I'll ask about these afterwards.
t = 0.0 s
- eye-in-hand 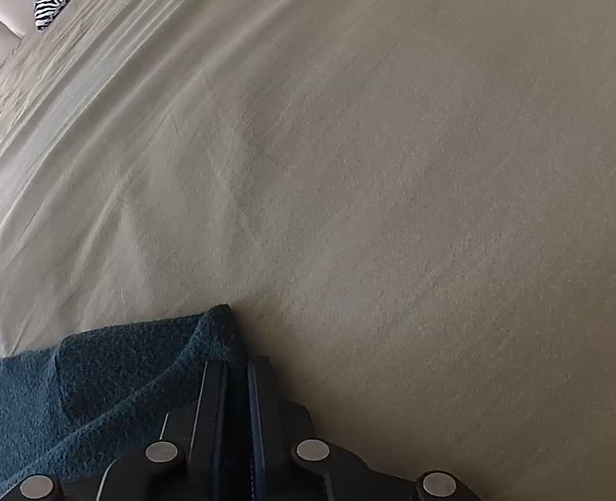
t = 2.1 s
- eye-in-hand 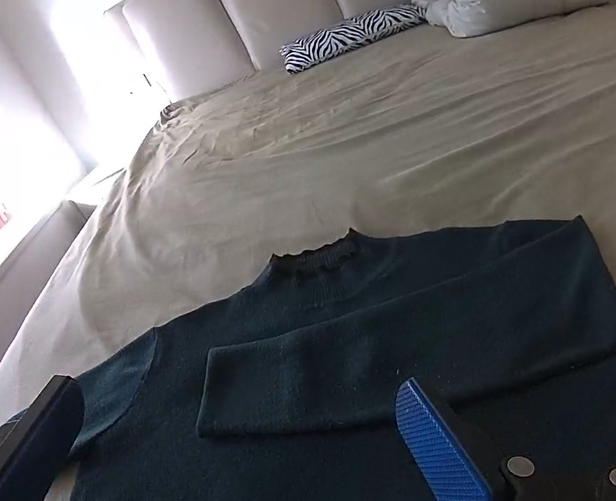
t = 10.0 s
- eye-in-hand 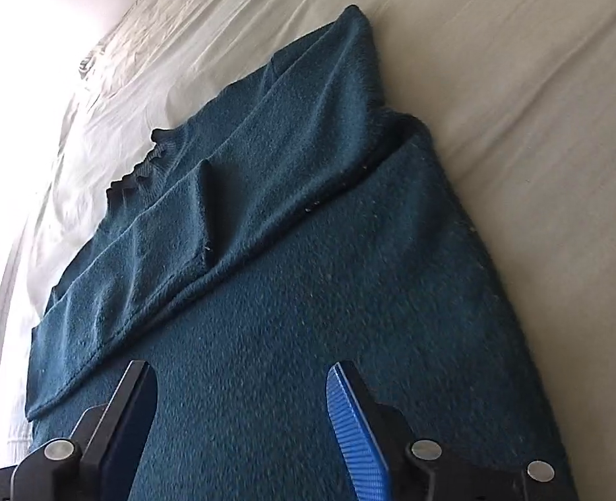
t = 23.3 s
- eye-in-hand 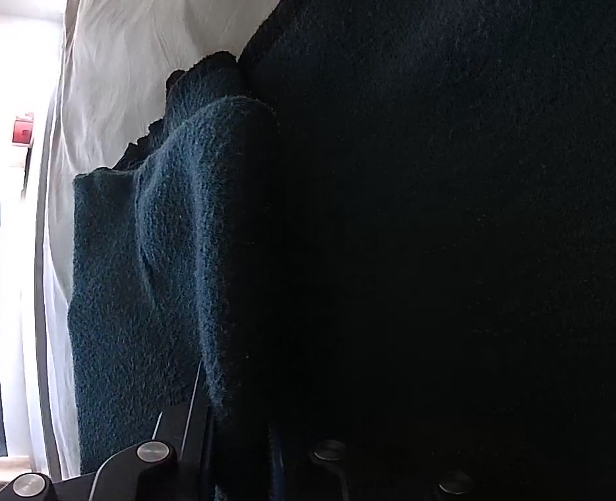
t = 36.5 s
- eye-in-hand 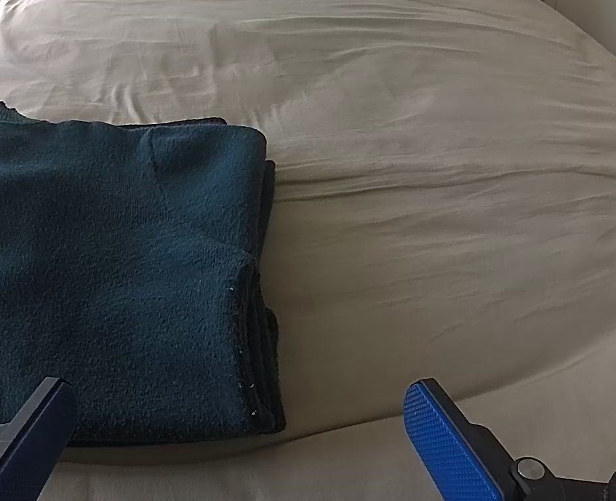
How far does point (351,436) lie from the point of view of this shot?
18 cm.
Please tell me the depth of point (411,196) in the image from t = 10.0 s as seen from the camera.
18 cm.
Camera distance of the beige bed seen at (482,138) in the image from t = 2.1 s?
52 cm.
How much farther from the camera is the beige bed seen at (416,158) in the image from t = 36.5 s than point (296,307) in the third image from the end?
12 cm.
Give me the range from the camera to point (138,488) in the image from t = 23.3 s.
6 cm.
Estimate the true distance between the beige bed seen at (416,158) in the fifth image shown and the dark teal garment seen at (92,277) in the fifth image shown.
26 cm.
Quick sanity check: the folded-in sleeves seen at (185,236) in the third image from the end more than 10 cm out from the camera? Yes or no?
Yes.
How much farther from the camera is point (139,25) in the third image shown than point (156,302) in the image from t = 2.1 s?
56 cm.
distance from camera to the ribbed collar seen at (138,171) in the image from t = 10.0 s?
40 cm.
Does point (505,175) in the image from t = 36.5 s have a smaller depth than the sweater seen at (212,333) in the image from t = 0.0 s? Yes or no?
No.
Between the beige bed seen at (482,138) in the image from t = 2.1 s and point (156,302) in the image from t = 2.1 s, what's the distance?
49 cm.
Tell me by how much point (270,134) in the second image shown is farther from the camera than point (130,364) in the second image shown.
52 cm.
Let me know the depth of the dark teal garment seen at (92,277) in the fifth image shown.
19 cm.
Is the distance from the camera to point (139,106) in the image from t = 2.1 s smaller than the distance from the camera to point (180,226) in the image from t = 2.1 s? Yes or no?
No.
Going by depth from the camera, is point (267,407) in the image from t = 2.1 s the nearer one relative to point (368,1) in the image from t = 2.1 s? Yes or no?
Yes.
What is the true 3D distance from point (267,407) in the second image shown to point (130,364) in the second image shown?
19 cm.
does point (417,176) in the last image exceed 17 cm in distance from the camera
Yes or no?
Yes.
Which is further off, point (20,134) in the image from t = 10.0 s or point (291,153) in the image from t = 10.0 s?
Point (20,134) in the image from t = 10.0 s.
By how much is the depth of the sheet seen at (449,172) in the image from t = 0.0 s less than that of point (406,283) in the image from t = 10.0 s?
8 cm.
